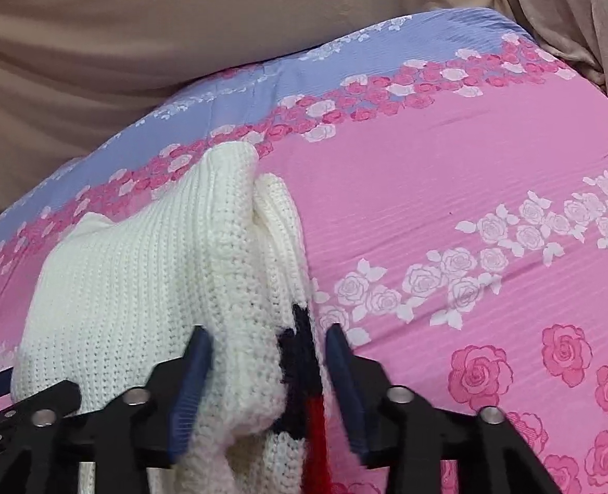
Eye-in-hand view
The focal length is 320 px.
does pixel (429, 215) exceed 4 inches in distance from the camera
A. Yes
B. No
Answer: A.
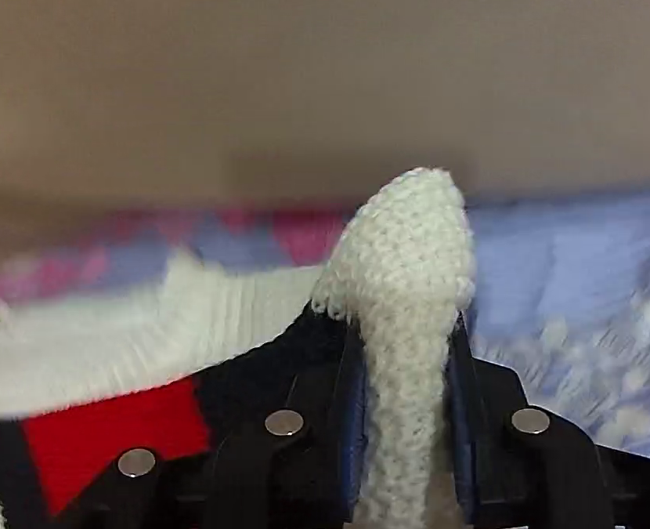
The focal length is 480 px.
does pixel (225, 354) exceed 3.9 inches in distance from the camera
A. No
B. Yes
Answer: B.
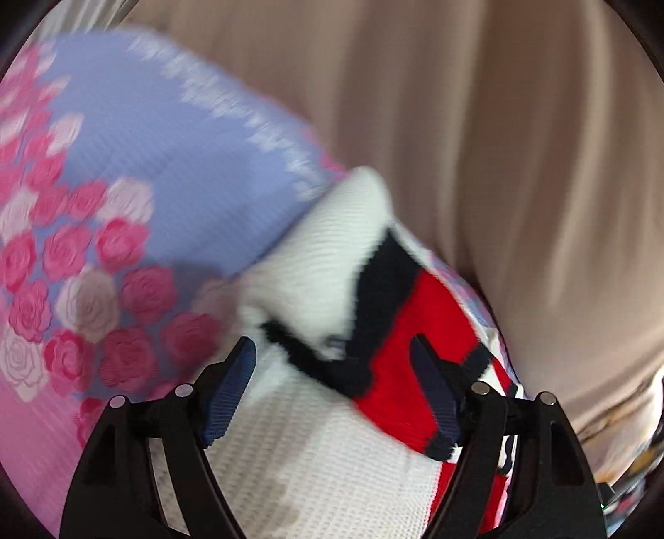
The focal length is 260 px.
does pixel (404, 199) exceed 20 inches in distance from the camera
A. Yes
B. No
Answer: B.
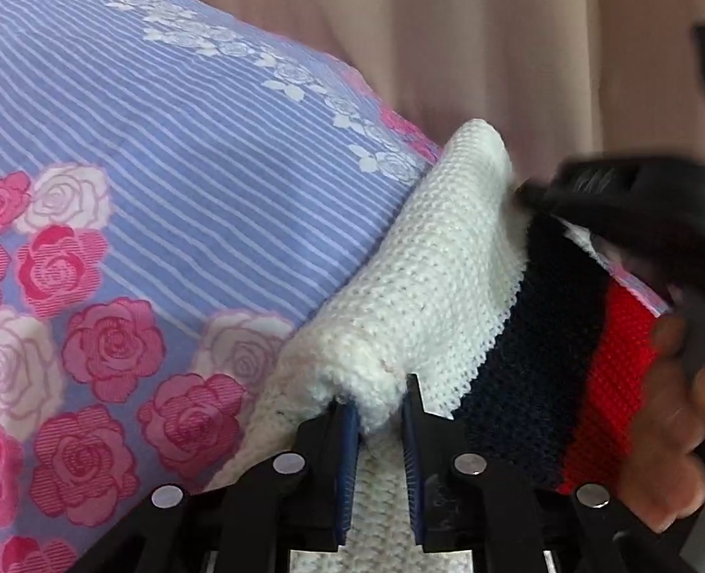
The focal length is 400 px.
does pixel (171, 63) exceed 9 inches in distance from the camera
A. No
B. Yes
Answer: A.
